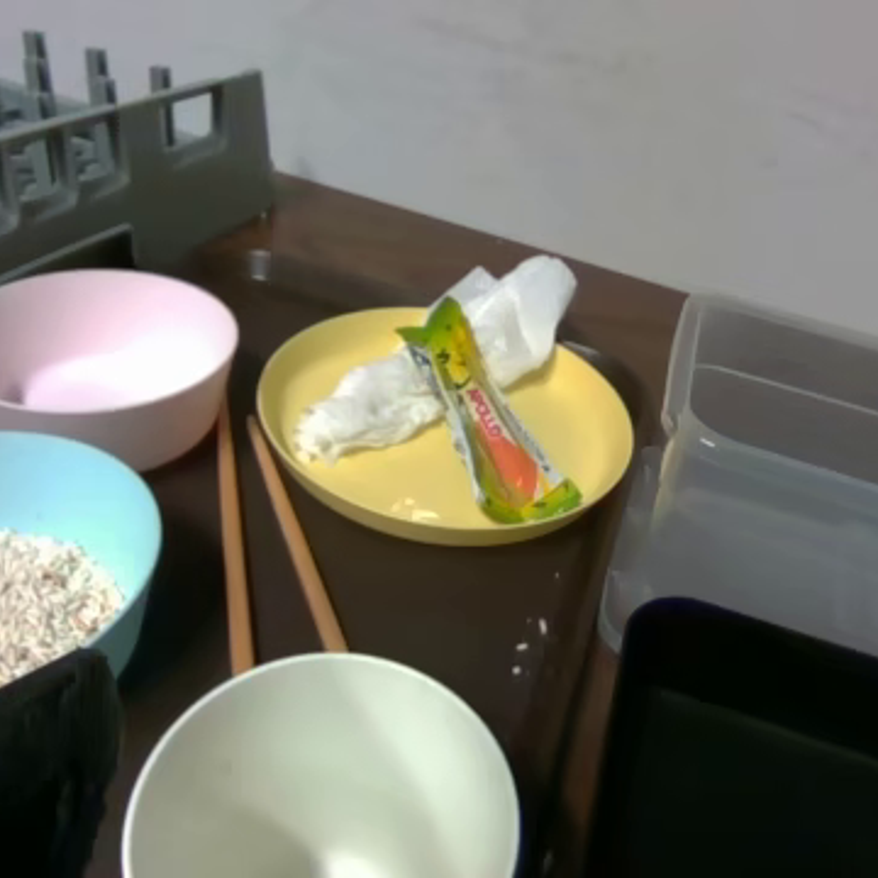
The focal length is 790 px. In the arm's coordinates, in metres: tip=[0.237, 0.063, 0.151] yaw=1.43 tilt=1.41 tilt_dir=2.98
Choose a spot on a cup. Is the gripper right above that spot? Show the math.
Cup: pixel (323, 769)
Going straight down, the gripper lands: below the picture
Error right in the picture ≈ -0.032 m
Error up in the picture ≈ 0.065 m
Picture right, in the arm's axes = (cos(yaw), sin(yaw)) = (cos(1.43), sin(1.43)) = (0.140, 0.990)
Picture up, in the arm's axes = (-sin(yaw), cos(yaw)) = (-0.990, 0.140)
Move = error right × picture right + error up × picture up = -0.032 × (0.140, 0.990) + 0.065 × (-0.990, 0.140) = (-0.069, -0.023) m
Target = tip + move = (0.237, 0.063) + (-0.069, -0.023) = (0.168, 0.040) m
Length of the move = √((-0.069)² + (-0.023)²) = 0.073 m
Lined up (within 0.02 m)? 0.073 ≥ 0.02, so no
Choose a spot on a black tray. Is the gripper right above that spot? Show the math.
Black tray: pixel (774, 747)
Going straight down, the gripper lands: below the picture
Error right in the picture ≈ 0.122 m
Error up in the picture ≈ 0.116 m
Picture right, in the arm's axes = (cos(yaw), sin(yaw)) = (cos(1.43), sin(1.43)) = (0.140, 0.990)
Picture up, in the arm's axes = (-sin(yaw), cos(yaw)) = (-0.990, 0.140)
Move = error right × picture right + error up × picture up = 0.122 × (0.140, 0.990) + 0.116 × (-0.990, 0.140) = (-0.098, 0.137) m
Target = tip + move = (0.237, 0.063) + (-0.098, 0.137) = (0.139, 0.200) m
Length of the move = √((-0.098)² + 0.137²) = 0.168 m
Lined up (within 0.02 m)? 0.168 ≥ 0.02, so no
